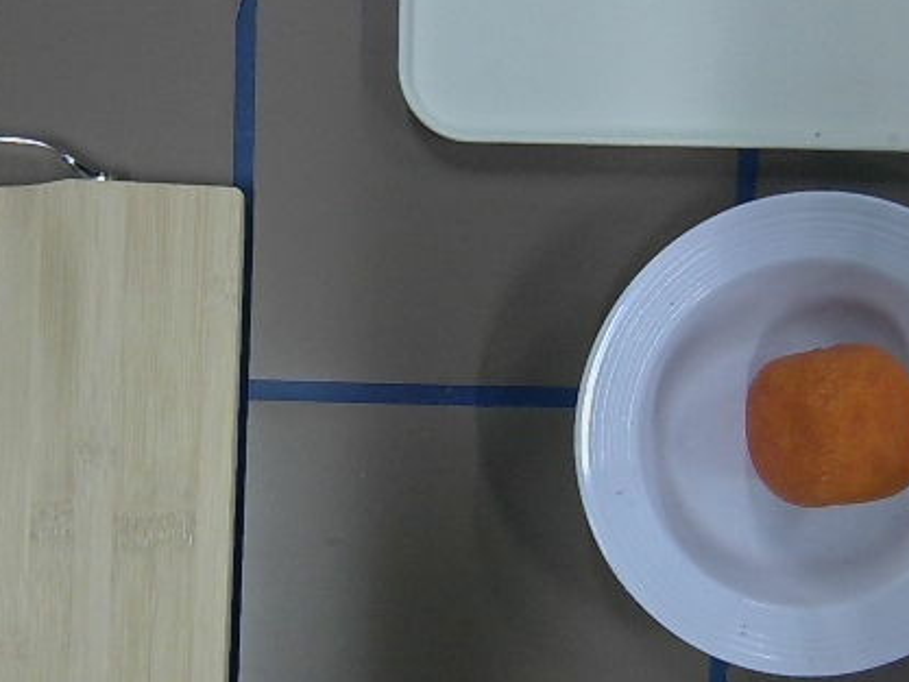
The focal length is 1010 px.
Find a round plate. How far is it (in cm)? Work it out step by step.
Pixel: (772, 587)
Endpoints: (719, 657), (905, 211)
Span in pixels = √((905 − 719)² + (657 − 211)²) = 483 px
Physical span ≈ 22.1 cm
Depth = focal length × physical span / span in pixels = 1010 × 22.1 / 483 = 46.2 cm
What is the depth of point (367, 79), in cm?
47.5
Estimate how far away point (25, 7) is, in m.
0.47
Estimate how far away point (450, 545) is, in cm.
49.0
